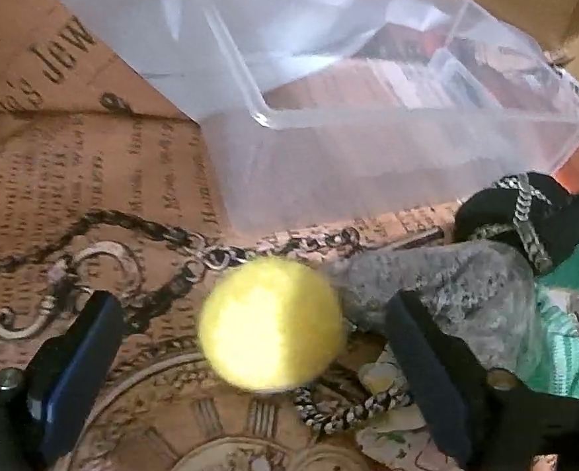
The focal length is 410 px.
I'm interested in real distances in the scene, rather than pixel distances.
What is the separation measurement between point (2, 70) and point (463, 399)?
0.242 metres

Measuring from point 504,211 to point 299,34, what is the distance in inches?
7.82

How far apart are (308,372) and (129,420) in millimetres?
62

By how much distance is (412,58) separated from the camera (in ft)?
1.113

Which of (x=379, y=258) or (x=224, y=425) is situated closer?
(x=224, y=425)

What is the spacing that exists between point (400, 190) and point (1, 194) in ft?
0.643

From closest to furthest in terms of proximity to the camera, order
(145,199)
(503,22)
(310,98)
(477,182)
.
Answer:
(145,199) < (477,182) < (310,98) < (503,22)

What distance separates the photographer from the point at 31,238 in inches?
5.97

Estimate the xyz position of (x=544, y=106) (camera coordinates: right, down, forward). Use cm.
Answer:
(19.8, -9.1, 25.6)

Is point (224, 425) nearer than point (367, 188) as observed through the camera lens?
Yes

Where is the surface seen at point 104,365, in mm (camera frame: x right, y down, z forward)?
(-42, 31, 85)

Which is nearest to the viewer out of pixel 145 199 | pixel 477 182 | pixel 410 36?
pixel 145 199

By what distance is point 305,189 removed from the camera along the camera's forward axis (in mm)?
164

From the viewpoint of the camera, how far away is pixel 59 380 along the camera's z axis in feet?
0.218

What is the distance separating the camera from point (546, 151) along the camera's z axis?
22.7 centimetres

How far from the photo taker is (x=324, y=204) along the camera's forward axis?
0.588 feet

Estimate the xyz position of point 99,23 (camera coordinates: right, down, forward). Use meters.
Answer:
(-0.106, -0.118, 0.188)

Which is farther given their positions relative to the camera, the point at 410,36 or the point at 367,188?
the point at 410,36

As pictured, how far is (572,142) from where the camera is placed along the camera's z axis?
0.235 meters

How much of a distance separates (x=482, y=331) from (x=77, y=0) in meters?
0.241

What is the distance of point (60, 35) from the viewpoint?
153 millimetres

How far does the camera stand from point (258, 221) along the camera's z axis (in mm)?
176
